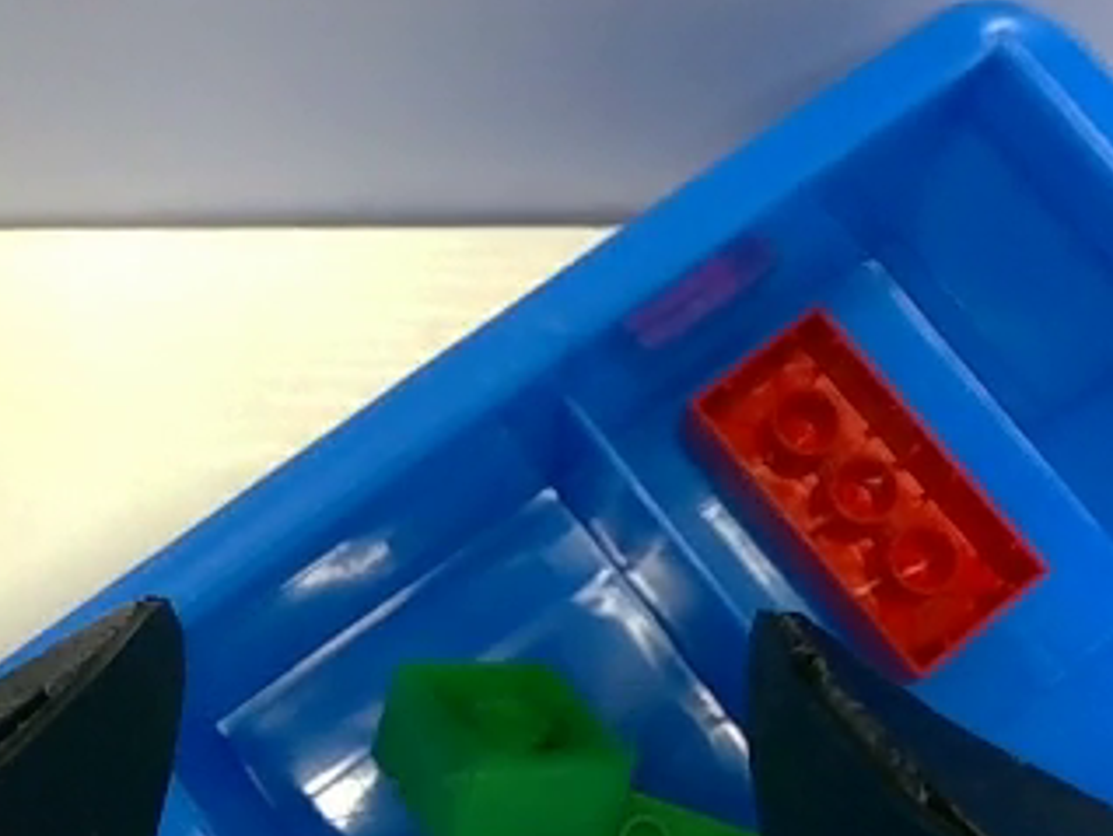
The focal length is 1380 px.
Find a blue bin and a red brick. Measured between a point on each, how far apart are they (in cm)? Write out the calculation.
Blue bin: pixel (1083, 152), depth ≈ 20.3 cm
Red brick: pixel (869, 491), depth ≈ 25.0 cm
Offset in the image plane ≈ 5.5 cm
Depth offset = 25.0 - 20.3 = 4.7 cm
Straight-line distance = sqrt(offset in the image plane^2 + depth offset^2) = sqrt(5.5^2 + 4.7^2) = 7.2 cm
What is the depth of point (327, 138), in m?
0.26
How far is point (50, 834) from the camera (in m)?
0.11
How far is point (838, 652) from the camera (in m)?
0.13
